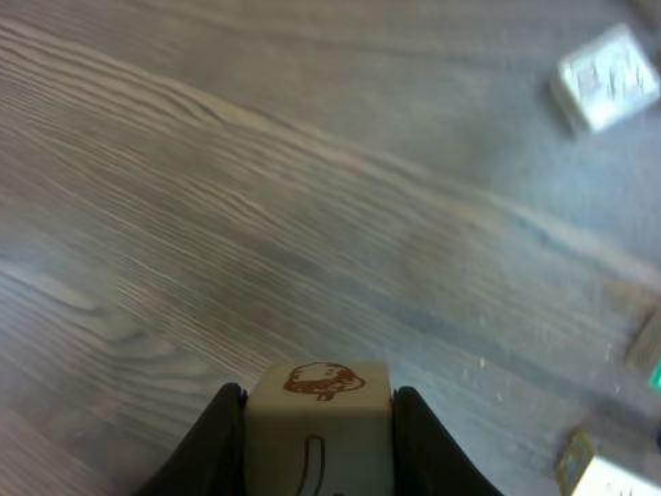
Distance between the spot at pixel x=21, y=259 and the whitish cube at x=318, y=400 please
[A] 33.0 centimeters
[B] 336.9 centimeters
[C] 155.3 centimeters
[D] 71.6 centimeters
[A] 33.0 centimeters
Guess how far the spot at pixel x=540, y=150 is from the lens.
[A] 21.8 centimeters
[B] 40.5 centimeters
[A] 21.8 centimeters
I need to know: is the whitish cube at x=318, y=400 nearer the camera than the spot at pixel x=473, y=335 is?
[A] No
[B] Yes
[B] Yes
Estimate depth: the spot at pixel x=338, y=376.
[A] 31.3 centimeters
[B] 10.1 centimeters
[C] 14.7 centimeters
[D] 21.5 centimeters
[B] 10.1 centimeters
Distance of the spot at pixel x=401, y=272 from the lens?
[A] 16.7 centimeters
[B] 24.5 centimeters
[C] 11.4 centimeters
[B] 24.5 centimeters
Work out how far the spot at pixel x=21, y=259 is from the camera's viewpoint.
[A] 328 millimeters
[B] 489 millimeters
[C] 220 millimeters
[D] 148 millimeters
[A] 328 millimeters
